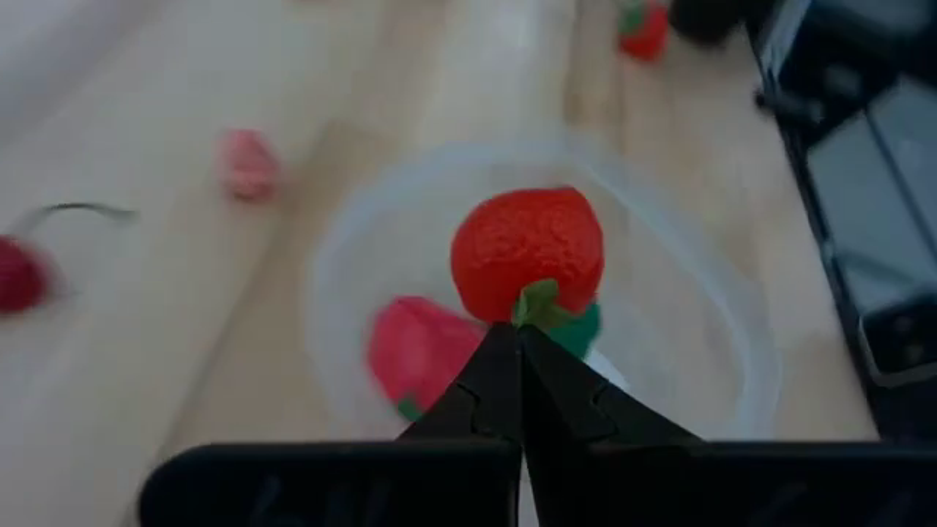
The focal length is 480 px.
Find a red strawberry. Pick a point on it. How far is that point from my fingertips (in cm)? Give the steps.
Where the fingertips would meet: pixel (515, 351), depth: about 11.0 cm
Red strawberry: pixel (529, 252), depth: about 11.8 cm
Ahead = object depth - fingertip depth = 11.8 - 11.0 = 0.8 cm
Right of the fingertips: about 0.4 cm
Down from the fingertips: about -2.3 cm
Total distance = sqrt(ahead^2 + right^2 + down^2) = sqrt(0.8^2 + 0.4^2 + (-2.3)^2) = 2.5 cm
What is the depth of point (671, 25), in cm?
46.4
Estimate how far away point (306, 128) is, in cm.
26.4
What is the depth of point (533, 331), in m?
0.101
